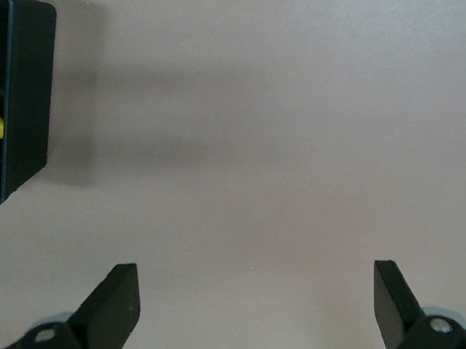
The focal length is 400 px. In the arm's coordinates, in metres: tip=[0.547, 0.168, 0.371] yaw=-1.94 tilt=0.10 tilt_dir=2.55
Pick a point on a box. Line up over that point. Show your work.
Box: at (15, 26)
Going straight down, the gripper lands at: (278, 108)
Gap right in the image ~ -0.269 m
Gap up in the image ~ 0.107 m
Image right, in the arm's axes = (cos(yaw), sin(yaw)) = (cos(-1.94), sin(-1.94)) = (-0.361, -0.933)
Image up, in the arm's axes = (-sin(yaw), cos(yaw)) = (0.933, -0.361)
Move = gap right * image right + gap up * image up = -0.269 * (-0.361, -0.933) + 0.107 * (0.933, -0.361) = (0.197, 0.212) m
New position = tip + move = (0.547, 0.168) + (0.197, 0.212) = (0.744, 0.380) m
Distance to move = sqrt(0.197**2 + 0.212**2) = 0.289 m
Lined up to begin with (within 0.02 m)? 0.289 >= 0.02, so no
